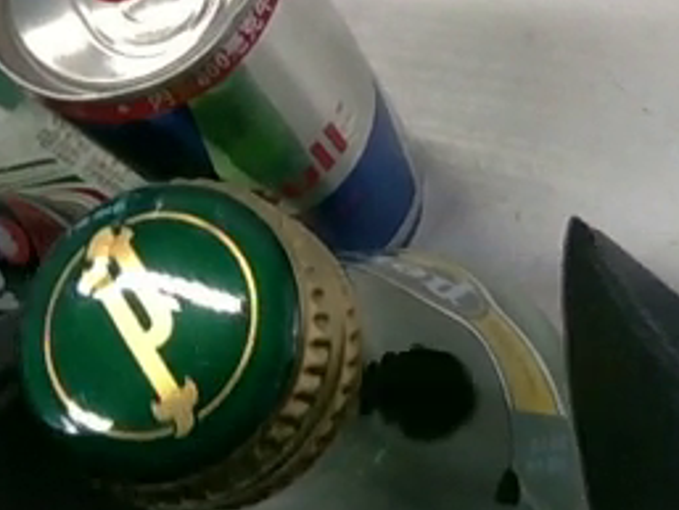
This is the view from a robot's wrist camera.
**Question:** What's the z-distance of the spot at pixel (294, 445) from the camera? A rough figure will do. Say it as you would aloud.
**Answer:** Nine centimetres

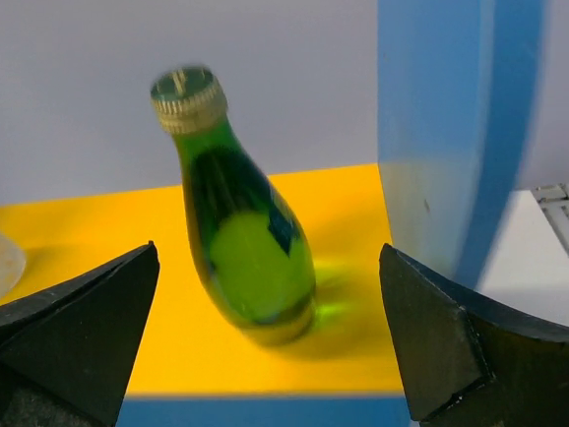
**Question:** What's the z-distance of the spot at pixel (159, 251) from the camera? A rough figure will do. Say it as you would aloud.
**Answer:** Thirty-four centimetres

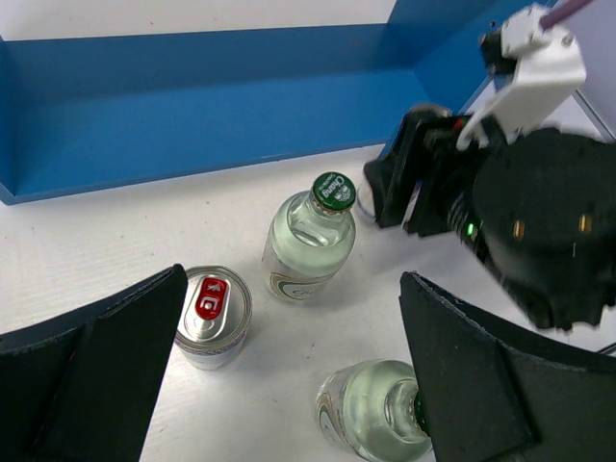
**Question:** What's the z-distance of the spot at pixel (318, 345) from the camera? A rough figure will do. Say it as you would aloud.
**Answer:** Thirty-six centimetres

